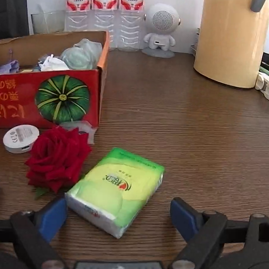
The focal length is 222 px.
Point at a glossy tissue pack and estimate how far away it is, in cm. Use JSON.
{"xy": [116, 191], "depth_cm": 13.5}
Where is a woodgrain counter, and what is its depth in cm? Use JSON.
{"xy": [208, 127], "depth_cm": 25.4}
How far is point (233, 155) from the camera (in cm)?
21.6
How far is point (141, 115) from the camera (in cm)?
26.7
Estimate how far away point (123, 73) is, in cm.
38.0
